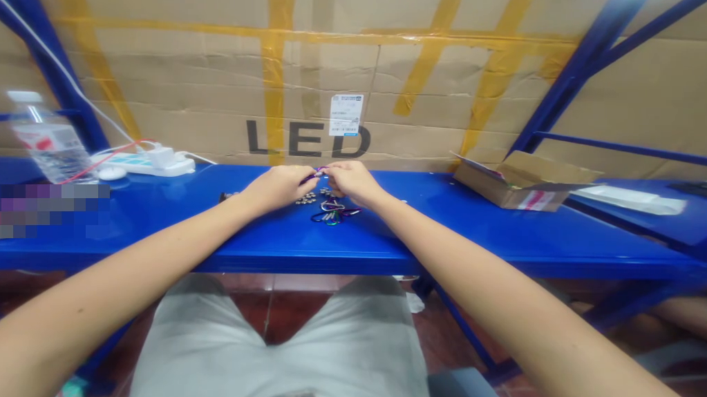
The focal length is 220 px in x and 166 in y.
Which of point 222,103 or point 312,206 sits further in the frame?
point 222,103

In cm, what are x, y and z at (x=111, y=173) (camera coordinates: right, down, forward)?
(-53.2, -6.9, 38.5)

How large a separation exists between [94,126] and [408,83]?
777mm

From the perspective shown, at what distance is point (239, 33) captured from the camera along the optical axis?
0.36 meters

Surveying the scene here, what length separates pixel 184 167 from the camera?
1.513ft

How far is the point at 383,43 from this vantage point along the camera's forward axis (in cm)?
43.1

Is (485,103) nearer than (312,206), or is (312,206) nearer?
(312,206)

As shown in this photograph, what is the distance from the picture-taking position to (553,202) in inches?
20.48

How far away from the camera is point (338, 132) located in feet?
1.82

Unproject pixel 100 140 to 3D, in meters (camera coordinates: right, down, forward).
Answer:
(-0.643, -0.192, 0.429)

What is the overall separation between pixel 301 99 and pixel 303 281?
1.10 meters

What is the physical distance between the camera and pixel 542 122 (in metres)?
0.62

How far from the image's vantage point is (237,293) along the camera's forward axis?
99.9 centimetres

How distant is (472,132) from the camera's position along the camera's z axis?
631 millimetres

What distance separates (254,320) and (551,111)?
1341 millimetres

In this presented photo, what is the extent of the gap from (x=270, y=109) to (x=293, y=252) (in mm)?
443

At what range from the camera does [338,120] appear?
530 millimetres

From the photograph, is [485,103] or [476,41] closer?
[476,41]

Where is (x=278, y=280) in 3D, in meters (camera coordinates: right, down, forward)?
(-0.386, 0.546, 1.119)

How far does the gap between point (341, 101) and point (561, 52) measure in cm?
48.4

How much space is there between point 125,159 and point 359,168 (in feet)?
1.91
